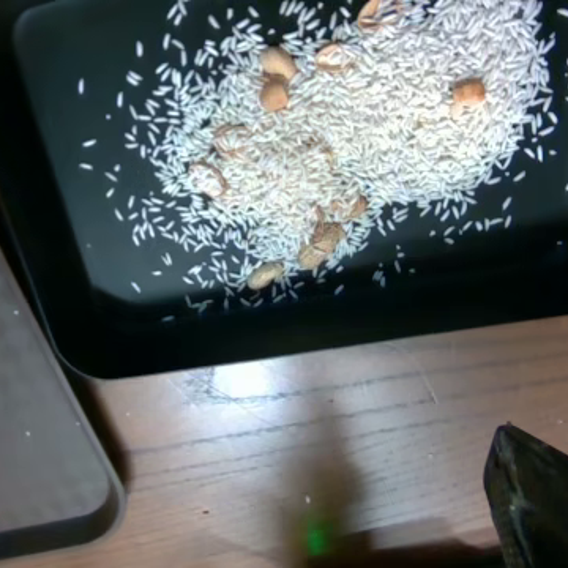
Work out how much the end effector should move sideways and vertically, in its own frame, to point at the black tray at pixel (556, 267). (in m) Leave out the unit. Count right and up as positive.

[+0.162, -0.027]

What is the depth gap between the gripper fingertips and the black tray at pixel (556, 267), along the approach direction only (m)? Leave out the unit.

0.162

